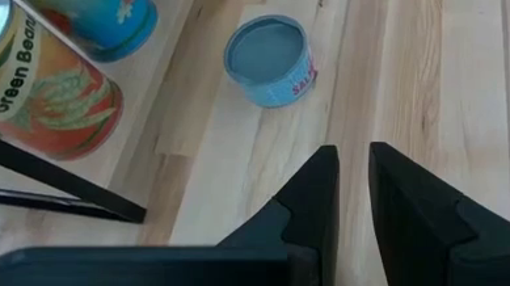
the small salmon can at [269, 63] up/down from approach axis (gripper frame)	down by 0.037 m
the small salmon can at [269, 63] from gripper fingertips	0.221 m
